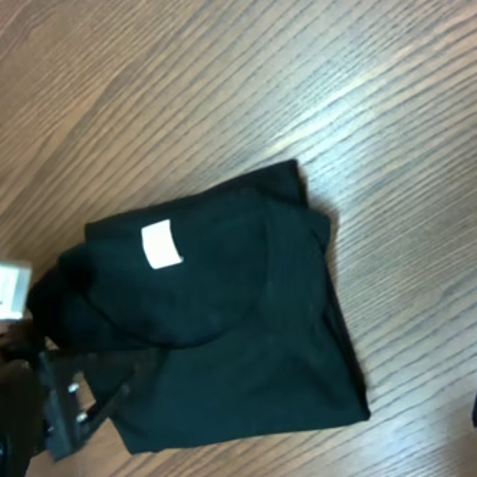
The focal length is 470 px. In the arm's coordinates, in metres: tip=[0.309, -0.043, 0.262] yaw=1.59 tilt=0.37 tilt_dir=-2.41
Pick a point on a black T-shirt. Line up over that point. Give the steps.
Black T-shirt: at (257, 375)
Where the gripper would land: (347, 210)
Offset right in the picture ≈ -0.064 m
Offset up in the picture ≈ -0.132 m
Picture right, in the arm's axes = (cos(yaw), sin(yaw)) = (cos(1.59), sin(1.59)) = (-0.019, 1.000)
Picture up, in the arm's axes = (-sin(yaw), cos(yaw)) = (-1.000, -0.019)
Move = offset right × picture right + offset up × picture up = -0.064 × (-0.019, 1.000) + (-0.132) × (-1.000, -0.019) = (0.133, -0.061) m
New position = tip + move = (0.309, -0.043) + (0.133, -0.061) = (0.442, -0.104) m
Length of the move = √(0.133² + (-0.061)²) = 0.146 m
Already lined up (within 0.02 m)? 0.146 ≥ 0.02, so no
